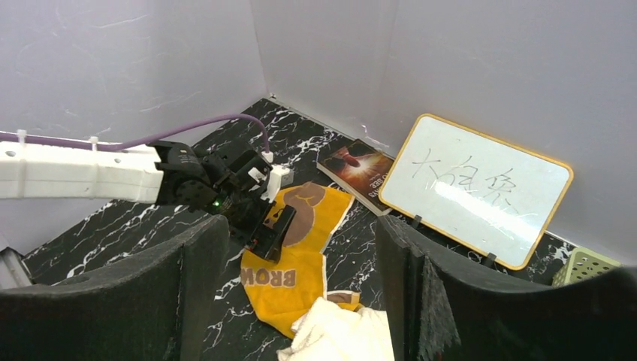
estimated depth of the towel at (341,334) = 19.5 inches.
the towel at (341,334) left/right from fingers = Right 1.7 inches.
